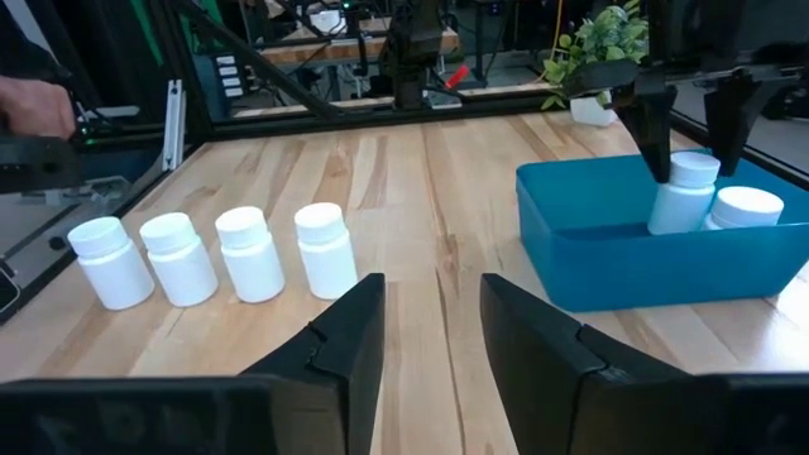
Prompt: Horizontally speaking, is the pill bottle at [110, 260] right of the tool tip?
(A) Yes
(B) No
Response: (B)

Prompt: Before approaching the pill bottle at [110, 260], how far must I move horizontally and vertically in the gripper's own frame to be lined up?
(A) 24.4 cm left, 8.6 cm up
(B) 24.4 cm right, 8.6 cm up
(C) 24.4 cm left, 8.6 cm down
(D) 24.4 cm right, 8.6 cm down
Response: (C)

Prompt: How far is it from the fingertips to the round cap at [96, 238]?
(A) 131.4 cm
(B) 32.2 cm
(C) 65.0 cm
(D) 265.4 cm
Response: (B)

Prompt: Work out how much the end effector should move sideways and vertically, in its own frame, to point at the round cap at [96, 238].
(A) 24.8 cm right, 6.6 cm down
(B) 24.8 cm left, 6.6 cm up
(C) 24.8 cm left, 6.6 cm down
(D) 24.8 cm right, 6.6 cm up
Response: (C)

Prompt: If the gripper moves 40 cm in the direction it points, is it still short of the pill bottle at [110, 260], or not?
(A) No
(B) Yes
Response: (A)

